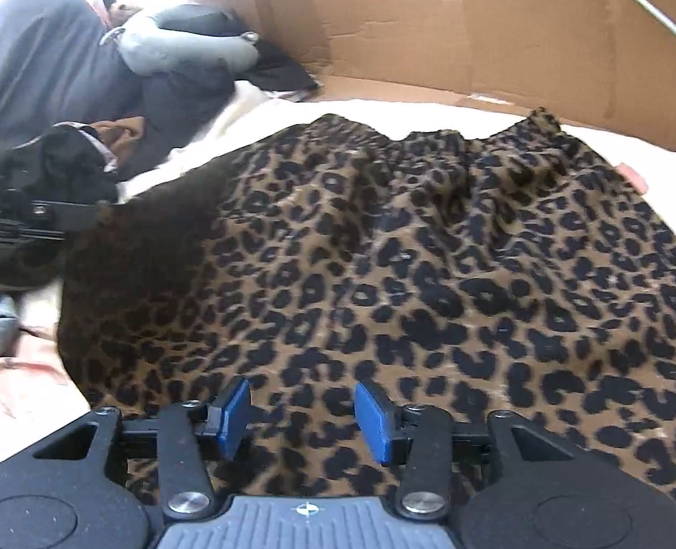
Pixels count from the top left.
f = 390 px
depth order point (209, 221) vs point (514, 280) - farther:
Point (209, 221).
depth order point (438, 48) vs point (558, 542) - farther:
Point (438, 48).
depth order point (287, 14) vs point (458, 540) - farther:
Point (287, 14).
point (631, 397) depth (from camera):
18 cm.
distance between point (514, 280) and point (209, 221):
26 cm.
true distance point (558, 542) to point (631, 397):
20 cm.
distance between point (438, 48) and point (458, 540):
61 cm.
